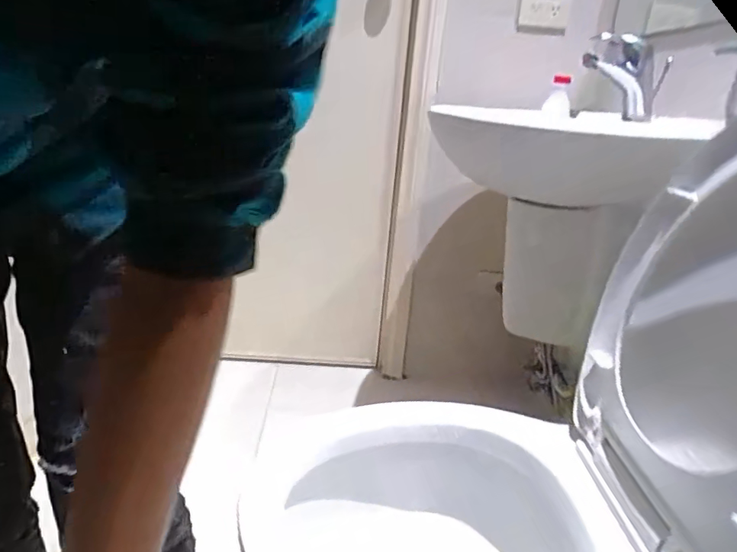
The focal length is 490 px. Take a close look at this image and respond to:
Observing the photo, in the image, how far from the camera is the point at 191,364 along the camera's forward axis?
272mm

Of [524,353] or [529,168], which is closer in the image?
[529,168]

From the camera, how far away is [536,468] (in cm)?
60.1

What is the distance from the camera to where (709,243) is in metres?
0.535

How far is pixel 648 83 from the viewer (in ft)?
2.792

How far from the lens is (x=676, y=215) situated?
50.8 centimetres

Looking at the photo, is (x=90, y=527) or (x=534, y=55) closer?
(x=90, y=527)

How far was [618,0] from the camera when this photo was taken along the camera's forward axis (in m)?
1.023

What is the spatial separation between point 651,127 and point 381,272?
74.4cm

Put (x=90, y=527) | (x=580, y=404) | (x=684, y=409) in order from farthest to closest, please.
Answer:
(x=684, y=409), (x=580, y=404), (x=90, y=527)

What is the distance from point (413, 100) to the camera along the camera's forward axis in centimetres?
117.2

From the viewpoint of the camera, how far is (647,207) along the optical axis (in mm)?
565

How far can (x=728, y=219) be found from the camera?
475mm

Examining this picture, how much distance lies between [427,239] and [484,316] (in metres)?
0.393

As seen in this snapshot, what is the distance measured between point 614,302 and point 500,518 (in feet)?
1.076

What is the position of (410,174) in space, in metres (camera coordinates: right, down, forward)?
(0.105, -0.253, 1.219)

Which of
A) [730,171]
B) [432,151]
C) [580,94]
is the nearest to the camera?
[730,171]

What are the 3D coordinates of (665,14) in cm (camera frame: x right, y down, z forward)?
(55.9, -49.3, 92.2)

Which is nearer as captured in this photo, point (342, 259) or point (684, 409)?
point (684, 409)

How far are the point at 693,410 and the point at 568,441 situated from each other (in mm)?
206

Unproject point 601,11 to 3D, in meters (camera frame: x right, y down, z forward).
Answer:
(0.492, -0.560, 1.035)

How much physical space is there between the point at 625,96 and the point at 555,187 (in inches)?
8.42

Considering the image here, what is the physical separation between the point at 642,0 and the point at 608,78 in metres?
0.237
